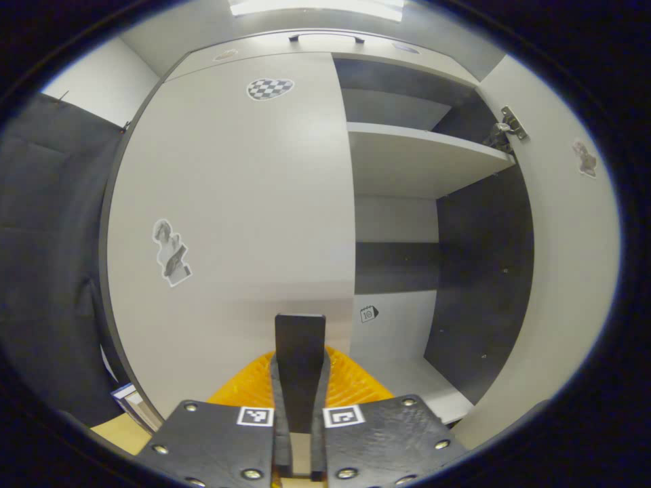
[request] Can you tell how far the spot at (395, 150) is from the camera? A rough figure will do. Say it as you would aloud.
[reply] twenty-five centimetres
[request] Pick the nearer of the spot at (198, 204) and the spot at (338, 366).
[reply] the spot at (338, 366)
[request] How far does the spot at (415, 381) sit from the spot at (198, 204)? A rough figure will do. Say it as you would aloud.
[reply] fifty-five centimetres
